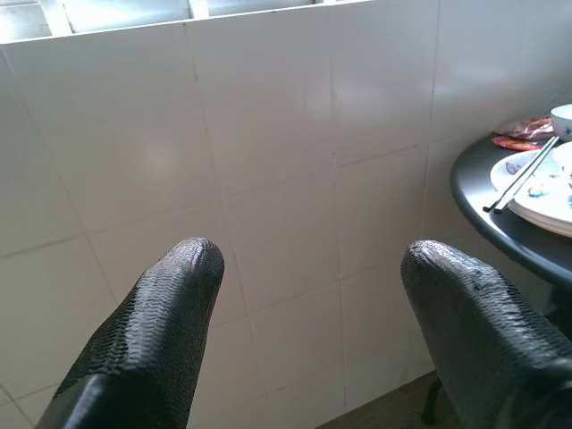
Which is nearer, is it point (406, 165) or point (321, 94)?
point (321, 94)

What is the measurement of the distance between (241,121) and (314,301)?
378mm

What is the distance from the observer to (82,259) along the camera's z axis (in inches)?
19.34

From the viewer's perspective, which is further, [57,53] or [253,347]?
[253,347]

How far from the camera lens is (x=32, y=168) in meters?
0.422

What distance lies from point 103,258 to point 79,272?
0.118ft

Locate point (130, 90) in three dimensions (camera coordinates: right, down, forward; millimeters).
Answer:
(-187, -146, 428)

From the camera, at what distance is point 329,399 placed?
86.8cm

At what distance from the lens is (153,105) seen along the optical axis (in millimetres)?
444

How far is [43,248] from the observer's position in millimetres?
465

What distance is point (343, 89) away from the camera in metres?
0.533

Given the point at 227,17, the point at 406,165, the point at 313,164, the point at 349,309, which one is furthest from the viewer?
the point at 349,309

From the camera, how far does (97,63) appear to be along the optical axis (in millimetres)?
404

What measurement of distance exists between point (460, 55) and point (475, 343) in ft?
2.114

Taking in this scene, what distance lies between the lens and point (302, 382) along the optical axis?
0.807 meters

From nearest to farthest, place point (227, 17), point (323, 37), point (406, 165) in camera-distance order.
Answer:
point (227, 17)
point (323, 37)
point (406, 165)

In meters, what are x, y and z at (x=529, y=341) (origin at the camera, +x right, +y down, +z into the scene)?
(0.040, 0.021, 0.060)

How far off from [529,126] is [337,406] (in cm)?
74.3

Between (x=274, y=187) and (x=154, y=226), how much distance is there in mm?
184

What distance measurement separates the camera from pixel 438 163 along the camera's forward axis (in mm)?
667

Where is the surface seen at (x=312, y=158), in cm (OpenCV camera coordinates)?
(3.6, -8.5, 56.1)

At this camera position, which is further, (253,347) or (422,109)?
(253,347)

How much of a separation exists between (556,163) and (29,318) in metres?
0.722
